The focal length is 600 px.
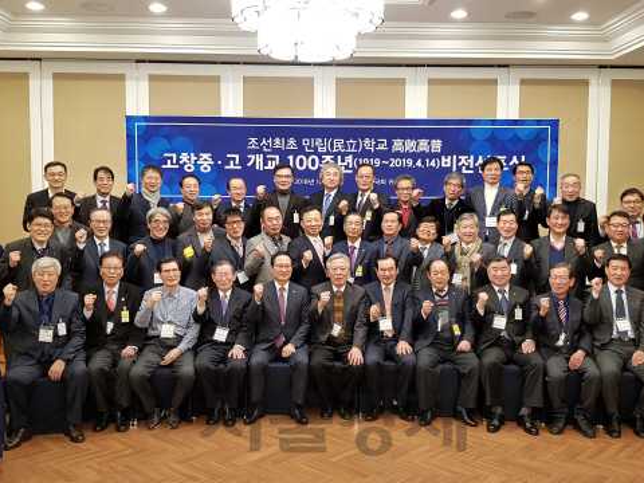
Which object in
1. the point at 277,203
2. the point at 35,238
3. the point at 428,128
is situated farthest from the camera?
the point at 428,128

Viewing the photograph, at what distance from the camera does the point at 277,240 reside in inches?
207

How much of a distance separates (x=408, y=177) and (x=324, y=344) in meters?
1.89

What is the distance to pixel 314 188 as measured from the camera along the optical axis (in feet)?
23.4

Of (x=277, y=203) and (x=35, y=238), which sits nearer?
(x=35, y=238)

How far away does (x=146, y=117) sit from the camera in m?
6.97

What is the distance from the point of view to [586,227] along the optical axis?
18.4 ft

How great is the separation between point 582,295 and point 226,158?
4148 mm

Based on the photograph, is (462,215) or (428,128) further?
(428,128)

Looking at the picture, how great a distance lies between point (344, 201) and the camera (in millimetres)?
5435

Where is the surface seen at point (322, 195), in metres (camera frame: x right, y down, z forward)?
(0.01, -0.45, 5.81)

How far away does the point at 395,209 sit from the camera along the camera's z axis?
570 centimetres

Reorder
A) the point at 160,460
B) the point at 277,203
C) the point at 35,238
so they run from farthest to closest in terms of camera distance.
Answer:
the point at 277,203 > the point at 35,238 > the point at 160,460

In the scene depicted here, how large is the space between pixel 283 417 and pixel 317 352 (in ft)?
1.88

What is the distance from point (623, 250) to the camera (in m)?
5.12

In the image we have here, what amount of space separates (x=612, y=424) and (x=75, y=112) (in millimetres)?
6340

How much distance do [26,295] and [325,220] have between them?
102 inches

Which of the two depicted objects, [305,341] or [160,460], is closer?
[160,460]

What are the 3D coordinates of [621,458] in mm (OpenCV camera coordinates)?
(2033, 1468, 4010)

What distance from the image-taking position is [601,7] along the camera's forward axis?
581cm

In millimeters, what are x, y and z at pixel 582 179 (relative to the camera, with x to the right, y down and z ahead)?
(3203, -765, 7271)

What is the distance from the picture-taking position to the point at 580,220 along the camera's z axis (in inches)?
221

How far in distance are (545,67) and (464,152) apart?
1406 mm
